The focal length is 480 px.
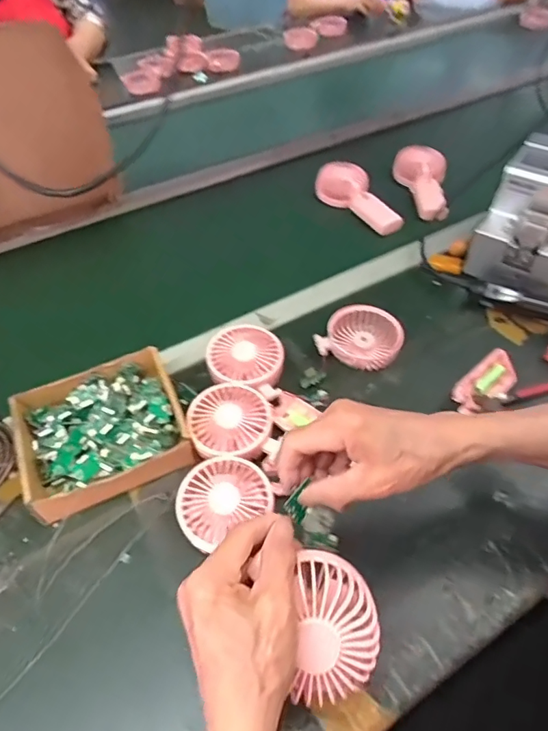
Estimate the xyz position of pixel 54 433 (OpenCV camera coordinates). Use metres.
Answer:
(-0.239, 0.072, 0.521)

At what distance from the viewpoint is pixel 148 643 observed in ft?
1.387

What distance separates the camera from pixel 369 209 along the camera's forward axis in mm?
779

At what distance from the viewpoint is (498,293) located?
630 millimetres

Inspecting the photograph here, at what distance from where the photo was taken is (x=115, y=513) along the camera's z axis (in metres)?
0.487

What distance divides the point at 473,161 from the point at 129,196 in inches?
34.59

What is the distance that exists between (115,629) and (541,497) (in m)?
0.422

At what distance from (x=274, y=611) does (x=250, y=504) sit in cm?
16.6

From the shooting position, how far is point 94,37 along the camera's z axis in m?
1.219

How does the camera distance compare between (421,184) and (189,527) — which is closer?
(189,527)

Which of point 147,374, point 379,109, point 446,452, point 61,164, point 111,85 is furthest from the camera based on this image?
point 379,109

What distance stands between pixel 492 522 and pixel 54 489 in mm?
439

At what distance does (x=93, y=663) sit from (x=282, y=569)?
0.218 metres

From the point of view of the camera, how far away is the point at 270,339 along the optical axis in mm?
576

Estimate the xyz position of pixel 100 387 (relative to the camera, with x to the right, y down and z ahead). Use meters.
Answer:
(-0.197, 0.024, 0.540)

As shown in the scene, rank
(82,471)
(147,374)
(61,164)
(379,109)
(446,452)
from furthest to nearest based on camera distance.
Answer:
(379,109)
(61,164)
(147,374)
(82,471)
(446,452)

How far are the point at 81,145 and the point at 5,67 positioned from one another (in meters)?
0.145

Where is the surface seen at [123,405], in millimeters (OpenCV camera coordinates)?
(-171, 44, 542)

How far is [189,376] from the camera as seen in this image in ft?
1.961

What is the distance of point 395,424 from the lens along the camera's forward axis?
13.64 inches

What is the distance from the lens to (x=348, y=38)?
1.216m

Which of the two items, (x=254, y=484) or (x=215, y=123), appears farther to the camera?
(x=215, y=123)

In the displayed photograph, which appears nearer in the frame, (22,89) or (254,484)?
(254,484)
